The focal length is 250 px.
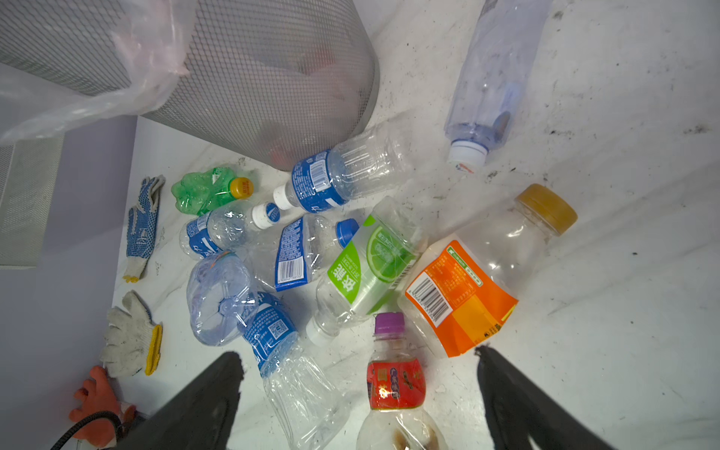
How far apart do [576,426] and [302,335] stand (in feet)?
0.996

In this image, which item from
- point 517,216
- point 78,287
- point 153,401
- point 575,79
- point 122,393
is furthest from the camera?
point 78,287

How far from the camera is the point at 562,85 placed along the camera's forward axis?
0.766 ft

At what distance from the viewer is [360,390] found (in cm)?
27.5

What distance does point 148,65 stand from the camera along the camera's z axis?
0.464 ft

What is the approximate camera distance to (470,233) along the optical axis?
8.49 inches

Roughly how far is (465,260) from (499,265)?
0.025 meters

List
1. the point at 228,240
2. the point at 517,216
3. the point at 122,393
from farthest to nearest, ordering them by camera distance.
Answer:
the point at 122,393, the point at 228,240, the point at 517,216

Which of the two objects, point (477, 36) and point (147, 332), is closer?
point (477, 36)

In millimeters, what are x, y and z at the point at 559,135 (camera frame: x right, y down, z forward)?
(185, -70, 228)

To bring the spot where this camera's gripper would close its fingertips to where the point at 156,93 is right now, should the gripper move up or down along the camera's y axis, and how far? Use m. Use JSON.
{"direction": "up", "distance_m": 0.120}

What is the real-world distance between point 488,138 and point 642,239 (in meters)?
0.135

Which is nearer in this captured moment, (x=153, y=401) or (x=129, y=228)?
(x=153, y=401)

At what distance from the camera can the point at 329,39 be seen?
8.98 inches

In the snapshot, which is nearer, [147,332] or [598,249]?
[598,249]

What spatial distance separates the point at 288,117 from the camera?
0.784ft

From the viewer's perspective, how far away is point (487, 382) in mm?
86

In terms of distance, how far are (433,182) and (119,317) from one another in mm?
671

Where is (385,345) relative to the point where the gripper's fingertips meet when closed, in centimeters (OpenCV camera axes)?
(2.8, 6.0, 13.8)

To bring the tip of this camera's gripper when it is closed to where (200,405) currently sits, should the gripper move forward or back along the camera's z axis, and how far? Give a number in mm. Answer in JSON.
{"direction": "back", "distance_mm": 21}

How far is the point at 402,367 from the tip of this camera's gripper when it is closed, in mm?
150

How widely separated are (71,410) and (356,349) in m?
0.678

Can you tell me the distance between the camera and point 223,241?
13.46 inches

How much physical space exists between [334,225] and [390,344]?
0.448ft

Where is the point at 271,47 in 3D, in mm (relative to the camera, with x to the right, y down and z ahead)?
(-63, -118, 187)

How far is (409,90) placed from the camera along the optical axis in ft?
1.000

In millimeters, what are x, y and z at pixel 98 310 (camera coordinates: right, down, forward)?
(-583, 197, 571)
